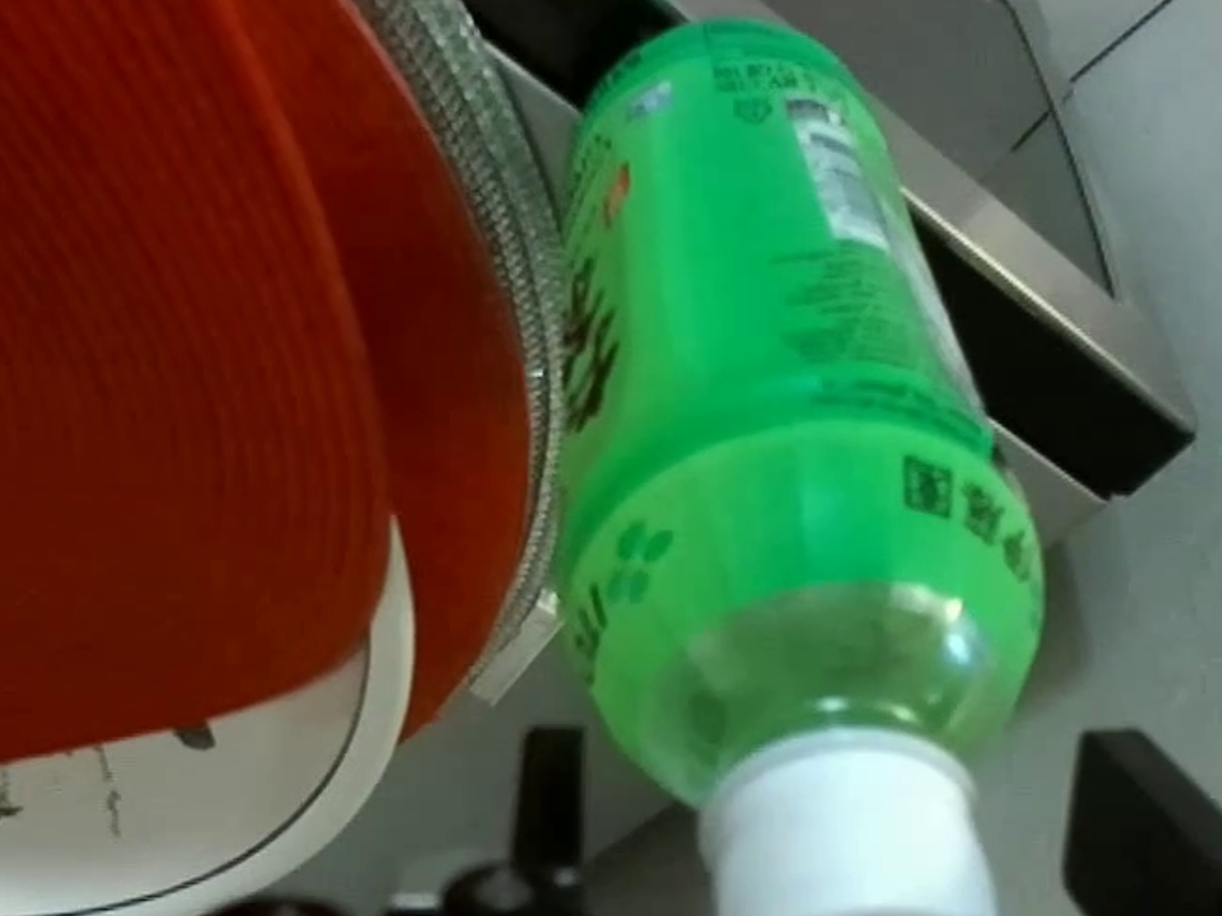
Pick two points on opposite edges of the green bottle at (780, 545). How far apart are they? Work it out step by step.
Physical size ~ 6.1 cm
Endpoints: (563, 630), (999, 460)
Size in the image = sqrt((999 - 563)**2 + (630 - 460)**2) = 468 px
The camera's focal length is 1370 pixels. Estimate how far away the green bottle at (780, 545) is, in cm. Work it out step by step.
Depth = focal length * physical size / size in the image = 1370 * 6.1 / 468 = 17.9 cm
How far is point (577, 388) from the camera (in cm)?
21.9
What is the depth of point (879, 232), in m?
0.214
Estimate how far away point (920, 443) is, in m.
0.170
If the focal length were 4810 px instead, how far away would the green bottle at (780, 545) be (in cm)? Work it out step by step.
Depth = focal length * physical size / size in the image = 4810 * 6.1 / 468 = 62.7 cm
